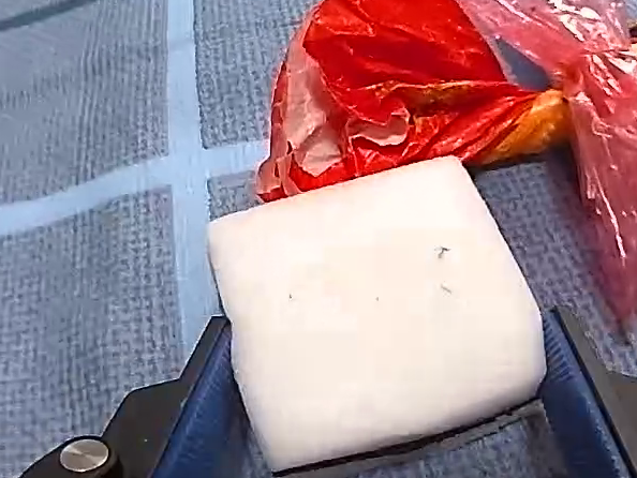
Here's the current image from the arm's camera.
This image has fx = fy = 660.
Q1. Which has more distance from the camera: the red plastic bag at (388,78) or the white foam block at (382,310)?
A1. The red plastic bag, it's more distant.

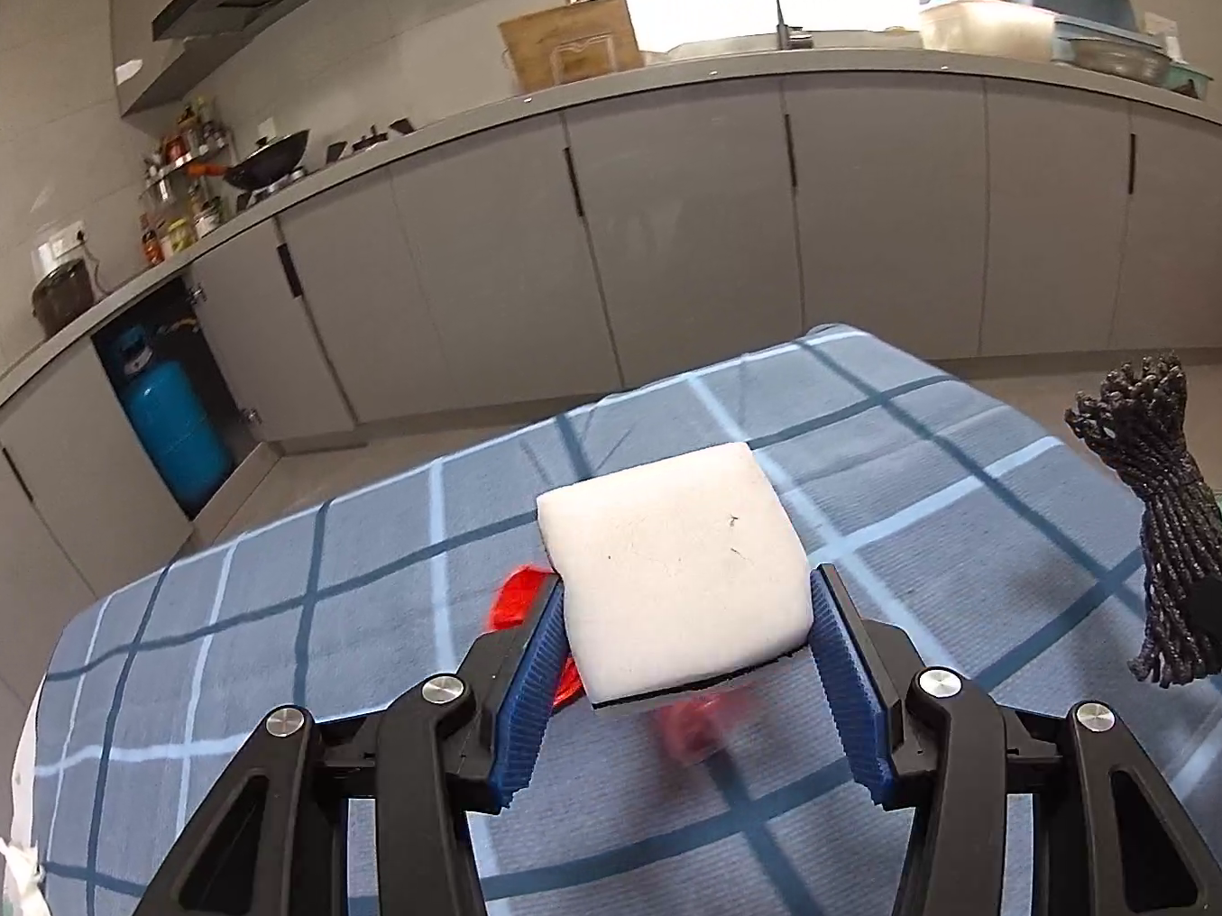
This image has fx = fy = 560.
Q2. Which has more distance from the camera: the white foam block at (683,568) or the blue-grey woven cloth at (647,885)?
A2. The blue-grey woven cloth, it's more distant.

